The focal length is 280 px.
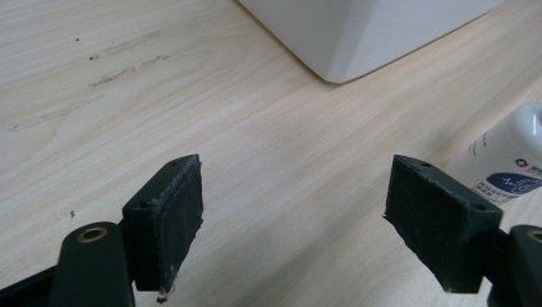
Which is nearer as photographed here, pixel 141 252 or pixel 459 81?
pixel 141 252

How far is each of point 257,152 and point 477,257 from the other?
0.108 meters

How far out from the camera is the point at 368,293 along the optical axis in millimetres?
122

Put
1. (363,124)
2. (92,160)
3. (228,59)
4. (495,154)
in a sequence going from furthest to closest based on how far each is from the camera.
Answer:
(228,59), (363,124), (92,160), (495,154)

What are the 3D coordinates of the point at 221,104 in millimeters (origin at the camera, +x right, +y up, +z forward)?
(-30, 30, 170)

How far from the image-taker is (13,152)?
143 mm

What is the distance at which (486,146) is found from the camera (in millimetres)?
125

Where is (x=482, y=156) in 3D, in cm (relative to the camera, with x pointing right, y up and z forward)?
(9.7, -0.1, 12.7)

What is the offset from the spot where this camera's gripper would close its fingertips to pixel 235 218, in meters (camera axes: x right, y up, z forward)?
(-0.027, -0.024, 0.021)

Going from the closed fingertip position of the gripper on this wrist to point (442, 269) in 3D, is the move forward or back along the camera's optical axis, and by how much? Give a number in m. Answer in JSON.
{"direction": "back", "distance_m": 0.041}

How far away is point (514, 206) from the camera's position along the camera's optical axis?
0.492ft

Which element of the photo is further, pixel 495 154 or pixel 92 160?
pixel 92 160

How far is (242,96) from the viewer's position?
0.175 meters

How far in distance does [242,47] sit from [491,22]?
0.747ft

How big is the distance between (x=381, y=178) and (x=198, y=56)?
142 mm

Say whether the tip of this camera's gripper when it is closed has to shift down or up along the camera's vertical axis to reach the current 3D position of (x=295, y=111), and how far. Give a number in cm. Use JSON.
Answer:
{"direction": "up", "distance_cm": 3.3}

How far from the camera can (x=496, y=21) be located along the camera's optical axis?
0.816ft

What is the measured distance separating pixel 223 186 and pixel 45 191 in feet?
0.282

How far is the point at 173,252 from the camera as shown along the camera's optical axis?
2.82 inches

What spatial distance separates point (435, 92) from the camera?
0.190m

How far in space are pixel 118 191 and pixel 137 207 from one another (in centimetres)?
8.6

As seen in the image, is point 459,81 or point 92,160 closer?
point 92,160

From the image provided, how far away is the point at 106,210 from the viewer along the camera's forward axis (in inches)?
5.19

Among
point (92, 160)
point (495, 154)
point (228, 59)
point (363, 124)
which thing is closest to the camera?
point (495, 154)

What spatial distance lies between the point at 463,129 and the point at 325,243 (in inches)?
4.74

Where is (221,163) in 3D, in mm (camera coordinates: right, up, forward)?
(-27, -5, 150)

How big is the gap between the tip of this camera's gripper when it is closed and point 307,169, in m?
0.039
